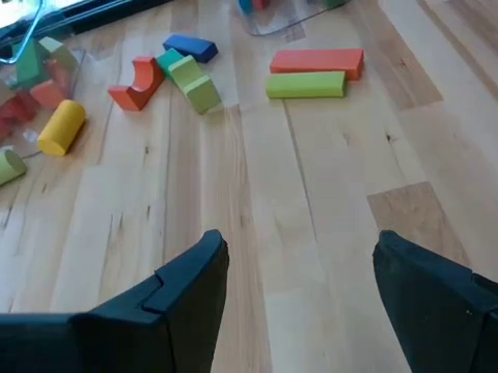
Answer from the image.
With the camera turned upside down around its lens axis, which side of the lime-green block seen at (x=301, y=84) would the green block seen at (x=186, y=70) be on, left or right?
Right
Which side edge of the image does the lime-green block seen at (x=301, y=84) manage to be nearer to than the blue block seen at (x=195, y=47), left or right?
Right
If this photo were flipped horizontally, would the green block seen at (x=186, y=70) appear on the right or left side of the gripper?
Right
